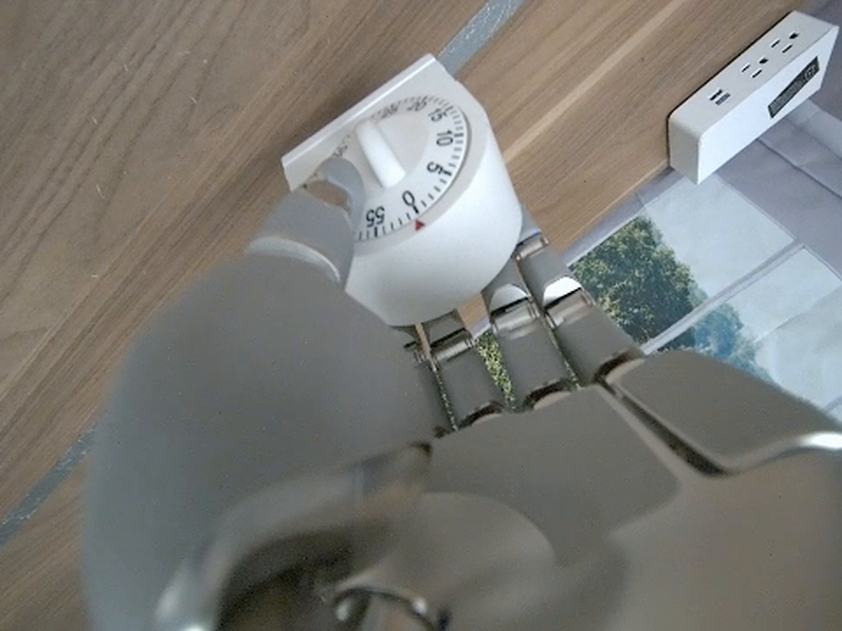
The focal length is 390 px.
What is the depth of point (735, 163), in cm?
45.7
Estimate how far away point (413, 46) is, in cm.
26.2
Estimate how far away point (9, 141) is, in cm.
21.3
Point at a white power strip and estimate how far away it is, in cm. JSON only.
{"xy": [767, 81], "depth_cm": 36.7}
